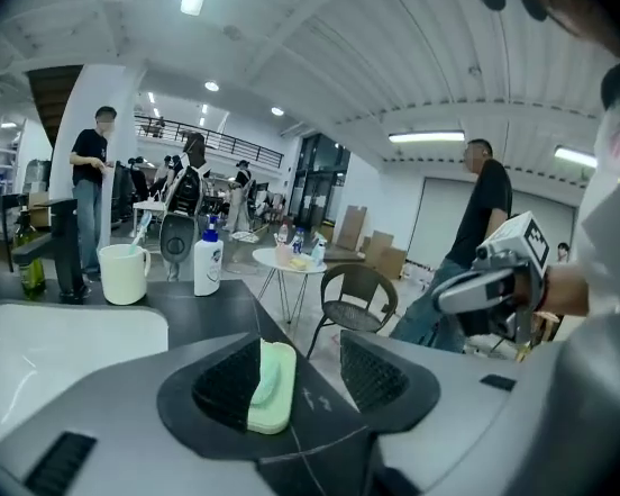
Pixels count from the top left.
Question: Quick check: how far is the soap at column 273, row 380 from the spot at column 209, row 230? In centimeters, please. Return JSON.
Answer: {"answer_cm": 29}

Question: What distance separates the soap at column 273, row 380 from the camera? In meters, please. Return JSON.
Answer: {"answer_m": 0.16}

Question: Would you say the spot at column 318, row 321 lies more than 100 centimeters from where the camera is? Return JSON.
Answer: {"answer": true}

